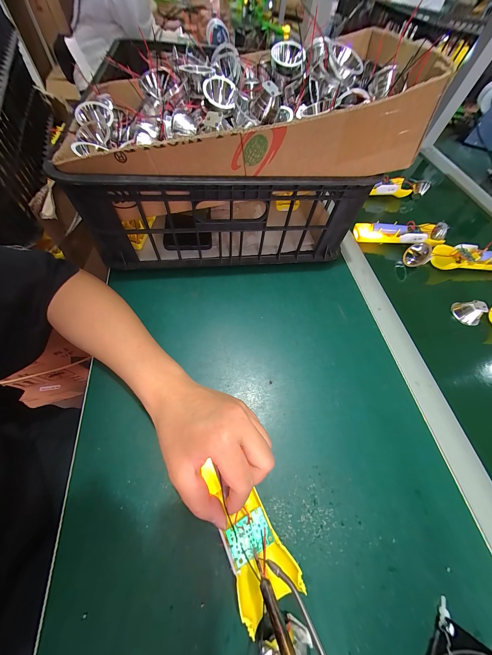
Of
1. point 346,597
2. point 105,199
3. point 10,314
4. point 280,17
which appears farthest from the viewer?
point 280,17

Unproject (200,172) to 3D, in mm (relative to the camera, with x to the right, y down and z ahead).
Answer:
(-51, -174, 246)

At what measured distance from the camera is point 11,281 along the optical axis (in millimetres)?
220

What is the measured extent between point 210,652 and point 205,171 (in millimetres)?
437

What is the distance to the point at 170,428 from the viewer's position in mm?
187

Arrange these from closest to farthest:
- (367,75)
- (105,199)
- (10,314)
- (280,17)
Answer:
(10,314), (105,199), (367,75), (280,17)

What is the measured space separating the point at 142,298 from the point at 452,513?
43.9cm

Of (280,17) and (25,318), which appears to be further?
(280,17)

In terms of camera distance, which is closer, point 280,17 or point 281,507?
point 281,507

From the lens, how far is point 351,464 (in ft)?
0.792

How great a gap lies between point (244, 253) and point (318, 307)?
15.4 centimetres

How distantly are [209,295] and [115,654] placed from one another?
345 mm

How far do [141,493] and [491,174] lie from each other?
102.3 centimetres

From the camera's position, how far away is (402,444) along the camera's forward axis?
0.829 ft

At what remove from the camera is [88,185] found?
0.232 meters

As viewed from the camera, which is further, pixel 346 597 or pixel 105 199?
pixel 105 199

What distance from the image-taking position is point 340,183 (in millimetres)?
270

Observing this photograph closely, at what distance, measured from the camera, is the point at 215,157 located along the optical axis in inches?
9.10

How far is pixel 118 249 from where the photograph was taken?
12.42 inches

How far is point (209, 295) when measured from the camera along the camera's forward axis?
335 mm

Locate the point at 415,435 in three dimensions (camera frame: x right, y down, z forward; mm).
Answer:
(200, 128, 259)

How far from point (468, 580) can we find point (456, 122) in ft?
3.727

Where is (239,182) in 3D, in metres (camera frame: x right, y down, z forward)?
(-0.008, -0.166, 0.249)
